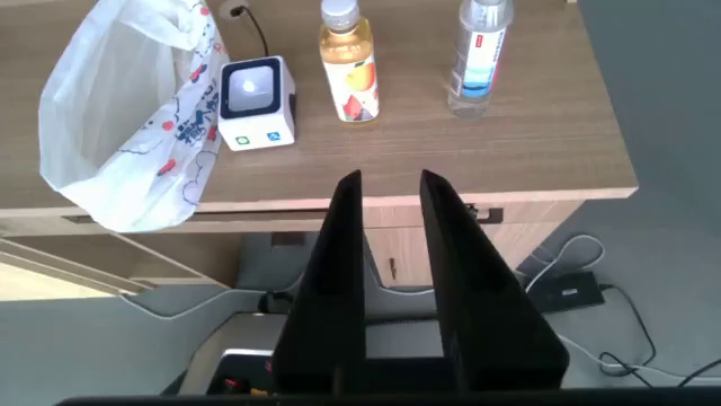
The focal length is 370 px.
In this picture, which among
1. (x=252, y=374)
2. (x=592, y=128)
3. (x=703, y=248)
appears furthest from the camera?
(x=703, y=248)

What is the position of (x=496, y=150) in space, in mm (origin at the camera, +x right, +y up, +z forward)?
(179, 64, 471)

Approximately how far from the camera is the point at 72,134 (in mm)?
502

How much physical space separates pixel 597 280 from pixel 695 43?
1116mm

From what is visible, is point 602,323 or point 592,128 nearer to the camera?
point 592,128

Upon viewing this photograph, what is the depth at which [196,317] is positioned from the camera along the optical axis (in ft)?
3.812

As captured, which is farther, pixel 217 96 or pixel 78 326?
pixel 78 326

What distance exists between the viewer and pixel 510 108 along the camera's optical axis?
1.630 feet

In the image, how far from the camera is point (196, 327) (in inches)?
45.19

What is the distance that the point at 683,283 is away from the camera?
3.458 feet

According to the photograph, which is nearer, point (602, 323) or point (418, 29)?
point (418, 29)

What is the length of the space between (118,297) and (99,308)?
0.236 ft

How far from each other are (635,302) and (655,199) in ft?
1.222

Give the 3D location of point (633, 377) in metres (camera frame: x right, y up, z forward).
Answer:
(0.738, -0.476, 0.960)

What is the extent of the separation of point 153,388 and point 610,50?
2058mm

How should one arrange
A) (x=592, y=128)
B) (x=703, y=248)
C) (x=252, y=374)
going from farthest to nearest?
(x=703, y=248) → (x=252, y=374) → (x=592, y=128)

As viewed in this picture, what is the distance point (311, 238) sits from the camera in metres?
1.238

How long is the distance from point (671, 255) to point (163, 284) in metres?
1.627

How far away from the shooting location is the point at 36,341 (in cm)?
120.5

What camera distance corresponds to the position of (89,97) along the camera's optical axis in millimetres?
529

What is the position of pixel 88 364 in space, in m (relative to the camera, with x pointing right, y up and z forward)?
(-0.858, -0.526, 1.144)

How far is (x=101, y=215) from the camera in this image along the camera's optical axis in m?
0.458

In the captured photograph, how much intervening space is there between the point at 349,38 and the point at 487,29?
14.4 cm
